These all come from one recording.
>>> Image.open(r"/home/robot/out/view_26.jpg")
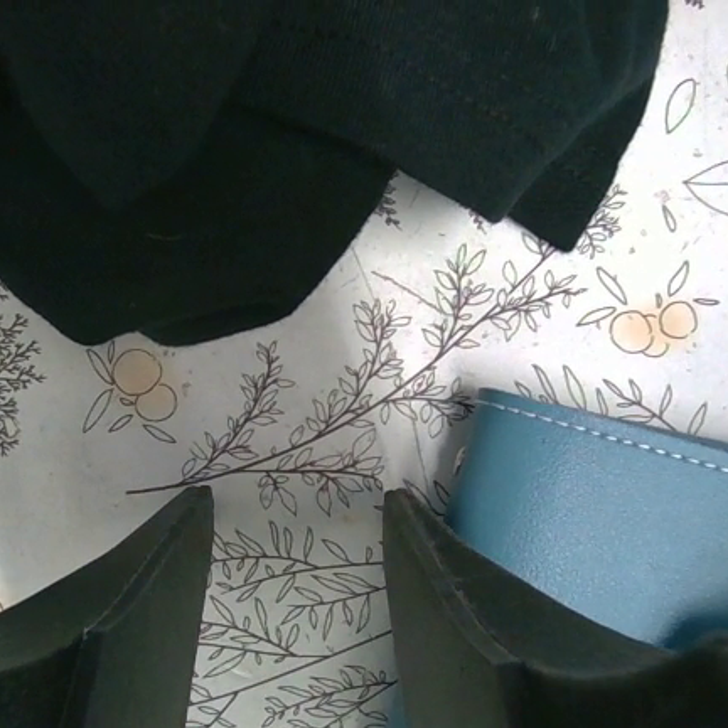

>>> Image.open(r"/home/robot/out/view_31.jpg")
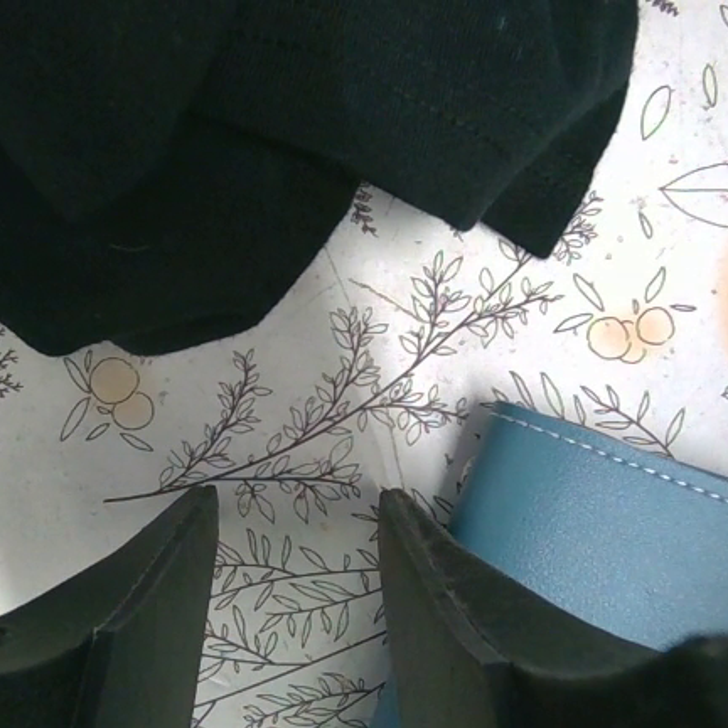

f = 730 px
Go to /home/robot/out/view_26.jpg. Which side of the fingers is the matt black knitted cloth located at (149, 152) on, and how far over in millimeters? 16 left
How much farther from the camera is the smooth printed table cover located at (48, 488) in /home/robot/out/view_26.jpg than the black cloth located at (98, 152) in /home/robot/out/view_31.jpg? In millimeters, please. 71
